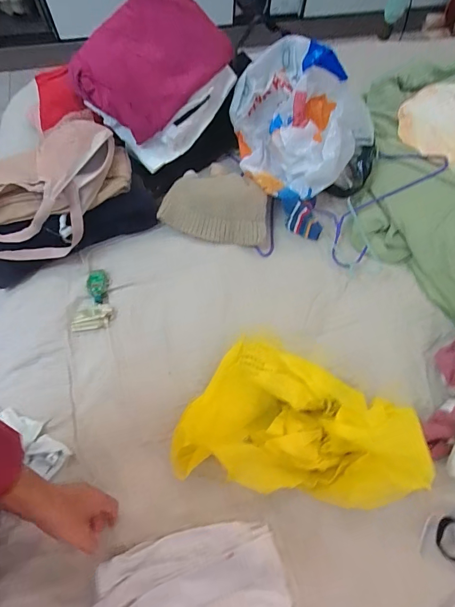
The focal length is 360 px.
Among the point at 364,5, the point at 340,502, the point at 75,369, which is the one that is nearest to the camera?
the point at 340,502

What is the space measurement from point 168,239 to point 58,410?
35.7 centimetres

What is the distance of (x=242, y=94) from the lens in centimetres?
71.5

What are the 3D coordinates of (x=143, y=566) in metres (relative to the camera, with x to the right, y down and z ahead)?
(-0.113, 0.352, 0.486)

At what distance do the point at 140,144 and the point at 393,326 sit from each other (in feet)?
1.92

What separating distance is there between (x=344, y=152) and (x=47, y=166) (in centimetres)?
53.4

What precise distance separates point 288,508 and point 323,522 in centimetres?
5.8

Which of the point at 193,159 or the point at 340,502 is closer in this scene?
the point at 340,502

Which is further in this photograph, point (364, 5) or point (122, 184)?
point (364, 5)

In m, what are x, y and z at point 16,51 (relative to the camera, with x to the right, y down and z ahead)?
(-0.949, -1.134, 1.637)

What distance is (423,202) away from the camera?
27.70 inches

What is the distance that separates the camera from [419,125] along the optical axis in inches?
30.19

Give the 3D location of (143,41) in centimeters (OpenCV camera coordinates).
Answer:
(-15.7, -48.5, 67.5)

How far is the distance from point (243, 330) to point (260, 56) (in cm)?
52.2

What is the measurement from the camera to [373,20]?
217.7 centimetres

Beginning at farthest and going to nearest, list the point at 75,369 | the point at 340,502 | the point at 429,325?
1. the point at 429,325
2. the point at 75,369
3. the point at 340,502

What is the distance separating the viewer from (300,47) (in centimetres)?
64.9

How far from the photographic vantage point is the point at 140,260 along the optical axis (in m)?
0.68

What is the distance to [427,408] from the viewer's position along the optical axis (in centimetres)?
61.0

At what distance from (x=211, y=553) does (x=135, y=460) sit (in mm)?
169

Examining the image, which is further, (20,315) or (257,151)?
(257,151)

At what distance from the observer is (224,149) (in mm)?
778

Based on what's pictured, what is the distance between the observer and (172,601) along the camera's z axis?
1.543ft
